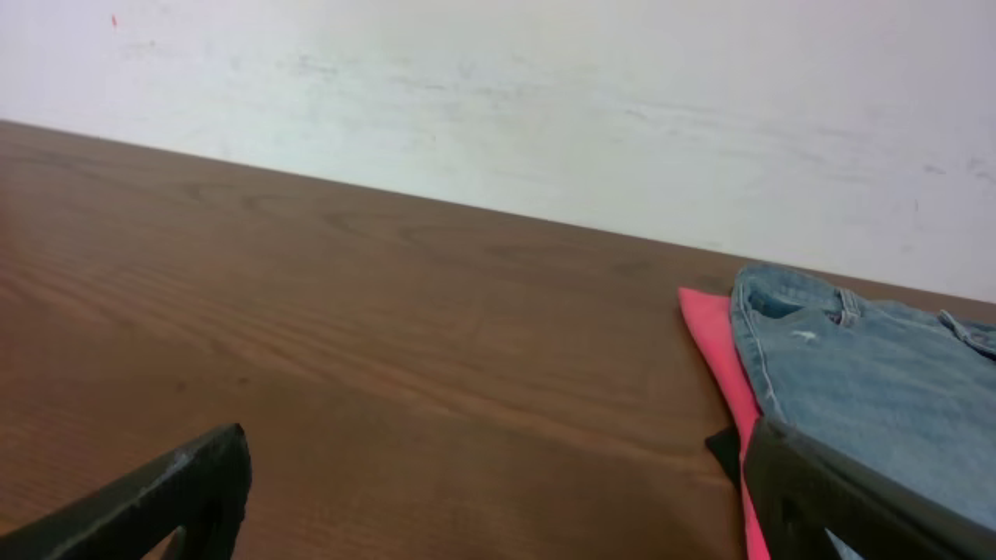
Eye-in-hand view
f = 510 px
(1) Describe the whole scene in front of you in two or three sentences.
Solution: A brown wooden surface fills most of the view, with a scuffed white wall behind it. On the right lies a piece of blue denim clothing, with bright pink fabric showing along its left edge and a small black item beside that. Your two dark gripper fingers reach in from the bottom corners, and the left and middle of the surface are clear.
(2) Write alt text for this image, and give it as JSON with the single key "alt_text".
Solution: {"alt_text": "Blue denim and pink fabric on the right of a brown wooden table by a white wall, seen between two dark gripper fingers."}
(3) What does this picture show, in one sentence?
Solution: It shows a brown wood-grain tabletop against a white wall, with blue denim and pink fabric lying at the right side and two dark gripper fingers at the bottom.
(4) Side offset from my fingertips to the jeans seen at 872,374?
Solution: Right: 270 mm
(5) How far is it, along the gripper's heading, from the fingertips to the jeans seen at 872,374?
Solution: 228 mm
